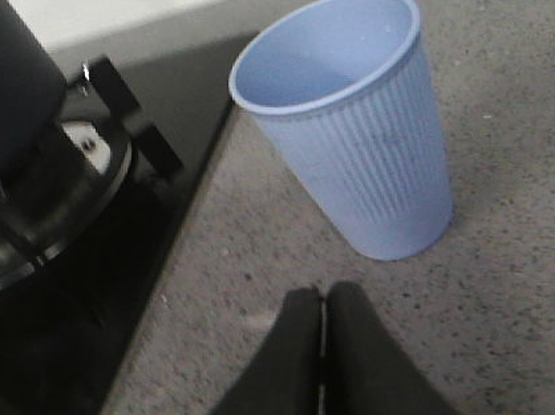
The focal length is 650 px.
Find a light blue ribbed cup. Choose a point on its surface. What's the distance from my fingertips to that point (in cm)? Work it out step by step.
Where the fingertips would meet: pixel (331, 333), depth ≈ 11.7 cm
Light blue ribbed cup: pixel (310, 77), depth ≈ 29.6 cm
Forward = object depth - fingertip depth = 29.6 - 11.7 = 17.9 cm
Right of the fingertips ≈ -0.9 cm
Down from the fingertips ≈ -6.8 cm
Distance = √(forward² + right² + down²) = √(17.9² + (-0.9)² + (-6.8)²) = 19.2 cm
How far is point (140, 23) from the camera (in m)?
0.656
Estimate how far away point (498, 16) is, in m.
0.425
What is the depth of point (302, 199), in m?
0.363
